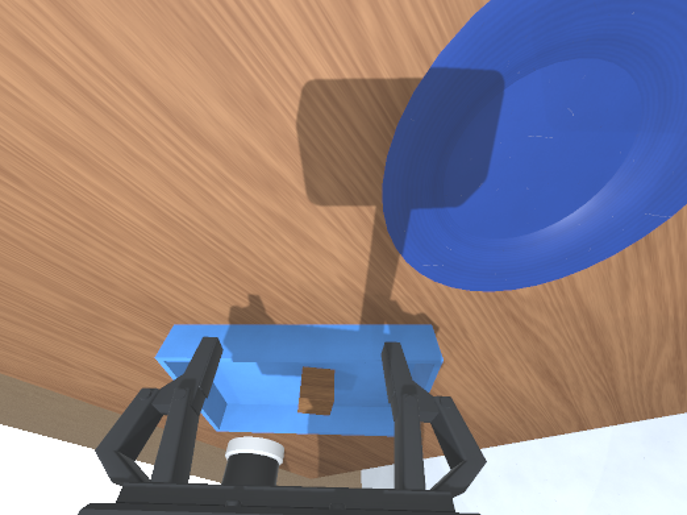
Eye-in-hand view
Query: Would lining up on the tray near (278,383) mean heading right? Return a boolean.
Result: false
Query: hand lined up w/ the block to within 5 cm? Return a boolean.
Result: false
Query: Along the approach vector, what's the offset from the TCP to the tray?
Result: 5.1 cm
Query: What's the left-right separation from the fingertips to the plate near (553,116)?
Result: right: 10.9 cm
Query: left or right of the gripper, pixel (448,166)?
Result: right
Query: can u tell if pixel (107,253) is left or right of gripper
Result: left
Query: Distance from the jaw tips to the plate along the approach axis?
Result: 5.4 cm
